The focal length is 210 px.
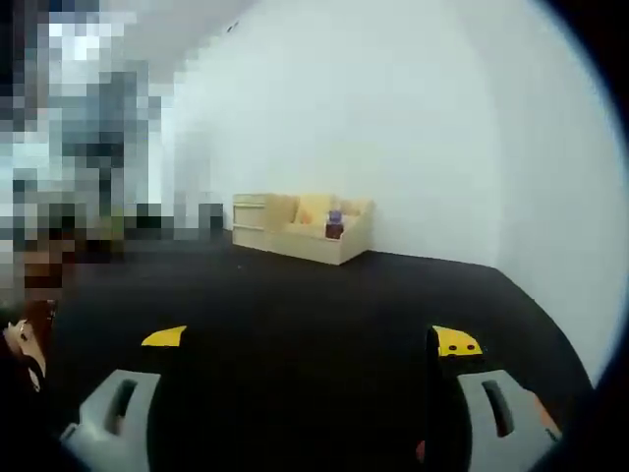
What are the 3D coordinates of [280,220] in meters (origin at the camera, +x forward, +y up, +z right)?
(0.574, 0.041, -0.089)

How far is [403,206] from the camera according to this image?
1.744ft

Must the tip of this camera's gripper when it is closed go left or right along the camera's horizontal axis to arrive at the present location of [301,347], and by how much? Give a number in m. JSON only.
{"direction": "left", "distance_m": 0.021}

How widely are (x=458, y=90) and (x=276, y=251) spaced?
0.700 meters

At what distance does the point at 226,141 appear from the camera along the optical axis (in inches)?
35.76

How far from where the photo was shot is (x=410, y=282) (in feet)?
1.053

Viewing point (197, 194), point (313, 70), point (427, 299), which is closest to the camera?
point (427, 299)

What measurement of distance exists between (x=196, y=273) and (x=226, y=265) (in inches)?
3.03

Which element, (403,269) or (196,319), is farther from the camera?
(403,269)

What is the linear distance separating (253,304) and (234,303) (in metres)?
0.023

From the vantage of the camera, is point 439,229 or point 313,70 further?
point 313,70

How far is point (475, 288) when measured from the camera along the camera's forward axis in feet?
0.883

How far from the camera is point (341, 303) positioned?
24.8 centimetres

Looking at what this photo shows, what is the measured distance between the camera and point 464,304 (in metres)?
0.219

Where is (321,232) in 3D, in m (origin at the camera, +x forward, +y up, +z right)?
(0.508, 0.007, 0.022)

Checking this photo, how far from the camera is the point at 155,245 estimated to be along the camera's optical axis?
0.495m

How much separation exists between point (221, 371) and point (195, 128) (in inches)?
58.33

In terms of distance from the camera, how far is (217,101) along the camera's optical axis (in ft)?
3.106

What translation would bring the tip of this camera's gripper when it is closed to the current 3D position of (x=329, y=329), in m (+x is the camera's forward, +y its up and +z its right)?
(0.059, -0.036, 0.005)

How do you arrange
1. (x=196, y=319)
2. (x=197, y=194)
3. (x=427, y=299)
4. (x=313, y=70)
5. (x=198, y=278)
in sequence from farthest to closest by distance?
(x=197, y=194) > (x=313, y=70) > (x=198, y=278) > (x=427, y=299) > (x=196, y=319)

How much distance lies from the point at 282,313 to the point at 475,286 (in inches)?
12.85

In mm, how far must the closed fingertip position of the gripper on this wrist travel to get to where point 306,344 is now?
53

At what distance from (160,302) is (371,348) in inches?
9.42

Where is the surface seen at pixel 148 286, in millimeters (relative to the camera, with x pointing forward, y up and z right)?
(229, -75, -240)

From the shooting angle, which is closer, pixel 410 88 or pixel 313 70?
pixel 410 88

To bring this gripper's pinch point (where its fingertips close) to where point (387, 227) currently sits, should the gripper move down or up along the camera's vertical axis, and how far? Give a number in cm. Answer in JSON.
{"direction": "up", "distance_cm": 7.8}

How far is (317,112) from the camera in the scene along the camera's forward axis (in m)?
0.632
